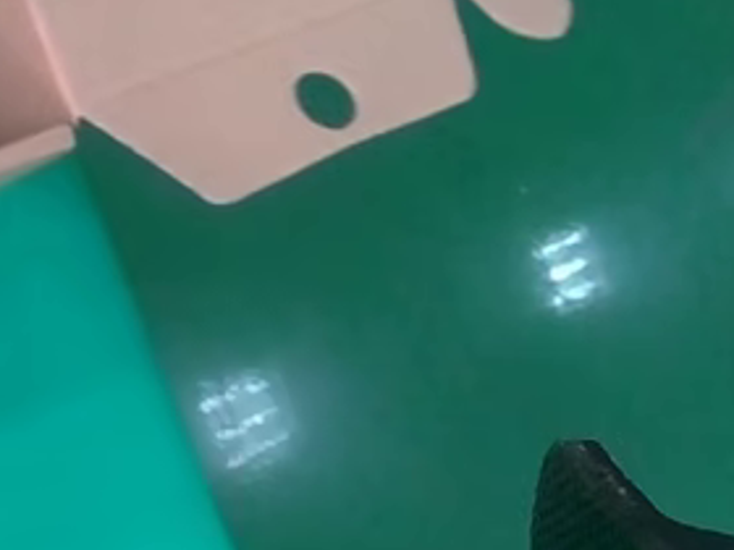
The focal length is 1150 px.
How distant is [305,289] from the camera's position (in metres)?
0.477

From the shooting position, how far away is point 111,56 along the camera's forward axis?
14.08 inches

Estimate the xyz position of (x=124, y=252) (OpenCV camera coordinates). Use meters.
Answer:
(-0.089, -0.009, 0.419)

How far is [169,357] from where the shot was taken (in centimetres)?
42.3

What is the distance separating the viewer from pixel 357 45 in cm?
42.2

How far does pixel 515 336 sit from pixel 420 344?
0.060m

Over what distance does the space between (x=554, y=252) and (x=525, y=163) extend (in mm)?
44

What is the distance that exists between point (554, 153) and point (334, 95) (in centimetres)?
20.4

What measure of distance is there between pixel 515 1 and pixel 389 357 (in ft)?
0.484

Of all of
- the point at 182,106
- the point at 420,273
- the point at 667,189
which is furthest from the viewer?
the point at 667,189

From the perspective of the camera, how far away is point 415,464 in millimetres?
498

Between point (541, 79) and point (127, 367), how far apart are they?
0.909 feet

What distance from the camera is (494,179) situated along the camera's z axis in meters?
0.564

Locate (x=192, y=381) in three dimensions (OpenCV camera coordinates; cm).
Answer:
(-6.6, 3.9, 42.8)

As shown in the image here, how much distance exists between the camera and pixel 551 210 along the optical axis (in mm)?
585

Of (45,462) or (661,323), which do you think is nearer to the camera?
(45,462)

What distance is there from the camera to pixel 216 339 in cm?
44.0

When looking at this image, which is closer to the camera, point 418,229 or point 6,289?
point 6,289

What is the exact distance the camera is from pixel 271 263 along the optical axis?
0.468 meters

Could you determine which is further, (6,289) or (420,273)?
(420,273)

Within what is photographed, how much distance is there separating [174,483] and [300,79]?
149 mm

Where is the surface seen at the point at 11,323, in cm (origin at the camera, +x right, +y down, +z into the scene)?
(-12.1, 1.5, 38.1)

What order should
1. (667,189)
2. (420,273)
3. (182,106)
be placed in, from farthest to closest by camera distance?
1. (667,189)
2. (420,273)
3. (182,106)
